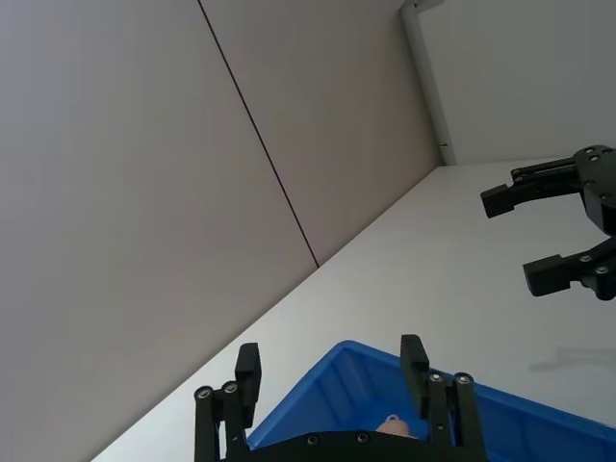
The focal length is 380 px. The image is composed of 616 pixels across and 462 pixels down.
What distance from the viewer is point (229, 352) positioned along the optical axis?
0.55 meters

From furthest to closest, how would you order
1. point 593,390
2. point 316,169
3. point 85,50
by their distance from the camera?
point 316,169 > point 85,50 > point 593,390

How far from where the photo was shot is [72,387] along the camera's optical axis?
445 millimetres

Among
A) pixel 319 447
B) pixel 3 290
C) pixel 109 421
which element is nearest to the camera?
pixel 319 447

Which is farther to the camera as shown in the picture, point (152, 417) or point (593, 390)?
point (152, 417)

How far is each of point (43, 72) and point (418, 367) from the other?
485mm

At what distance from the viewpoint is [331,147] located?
68.5 cm

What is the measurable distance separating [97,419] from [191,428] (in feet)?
0.41

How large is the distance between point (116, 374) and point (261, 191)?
32.1 cm

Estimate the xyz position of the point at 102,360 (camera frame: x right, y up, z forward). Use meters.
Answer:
(-0.256, -0.167, 0.465)

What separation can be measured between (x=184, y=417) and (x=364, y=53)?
2.187 ft

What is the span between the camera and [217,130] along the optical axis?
1.805 feet

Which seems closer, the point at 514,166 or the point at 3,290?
the point at 3,290

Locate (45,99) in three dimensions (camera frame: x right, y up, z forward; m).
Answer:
(-0.296, 0.141, 0.420)

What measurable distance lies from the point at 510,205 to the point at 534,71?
20.17 inches

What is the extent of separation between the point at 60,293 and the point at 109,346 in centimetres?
9.0

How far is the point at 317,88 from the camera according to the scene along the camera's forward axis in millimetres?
654

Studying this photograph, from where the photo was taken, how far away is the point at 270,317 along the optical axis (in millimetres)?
589

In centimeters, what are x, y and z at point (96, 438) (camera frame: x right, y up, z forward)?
(-26.3, -26.3, 46.3)

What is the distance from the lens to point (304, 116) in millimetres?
644

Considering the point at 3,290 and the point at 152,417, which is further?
the point at 152,417

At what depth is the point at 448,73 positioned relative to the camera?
2.453 ft

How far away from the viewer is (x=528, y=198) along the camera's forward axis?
0.27m
